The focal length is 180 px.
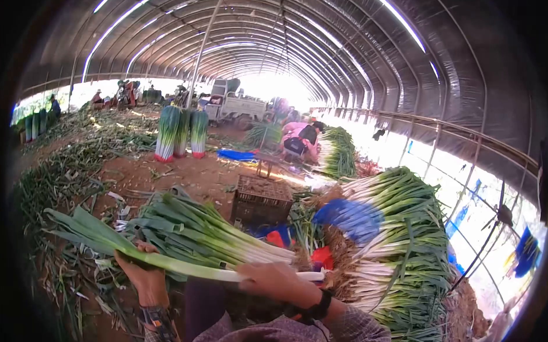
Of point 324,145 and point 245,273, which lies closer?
point 245,273

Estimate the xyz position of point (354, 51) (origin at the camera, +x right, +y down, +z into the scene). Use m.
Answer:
(2.475, -3.808, 4.311)

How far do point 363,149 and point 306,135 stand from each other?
332.2cm

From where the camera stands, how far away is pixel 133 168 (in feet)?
4.693

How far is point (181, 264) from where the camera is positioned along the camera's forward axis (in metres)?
0.283

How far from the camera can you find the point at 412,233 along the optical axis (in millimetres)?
799

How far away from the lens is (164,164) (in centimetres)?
182.0

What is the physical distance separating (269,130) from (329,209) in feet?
7.264

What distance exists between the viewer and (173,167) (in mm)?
1834

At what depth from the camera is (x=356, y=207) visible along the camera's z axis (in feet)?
3.586

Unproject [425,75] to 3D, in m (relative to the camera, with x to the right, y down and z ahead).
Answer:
(3.077, -2.055, 2.300)

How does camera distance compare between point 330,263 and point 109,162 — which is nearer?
point 330,263

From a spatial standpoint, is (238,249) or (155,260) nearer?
(155,260)

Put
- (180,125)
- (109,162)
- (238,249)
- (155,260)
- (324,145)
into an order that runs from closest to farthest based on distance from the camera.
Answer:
1. (155,260)
2. (238,249)
3. (109,162)
4. (180,125)
5. (324,145)

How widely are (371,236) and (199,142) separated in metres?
2.204

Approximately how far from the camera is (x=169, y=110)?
163.3 cm

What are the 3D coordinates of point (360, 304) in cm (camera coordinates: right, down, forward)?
(53.5, 82.4, 78.3)

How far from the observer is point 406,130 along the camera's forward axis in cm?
333.8

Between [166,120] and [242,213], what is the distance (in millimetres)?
1322

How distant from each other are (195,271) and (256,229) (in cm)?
118.8

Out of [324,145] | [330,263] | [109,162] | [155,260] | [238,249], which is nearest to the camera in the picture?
[155,260]

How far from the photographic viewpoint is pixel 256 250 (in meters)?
0.721

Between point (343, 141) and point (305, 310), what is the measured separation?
11.612 feet
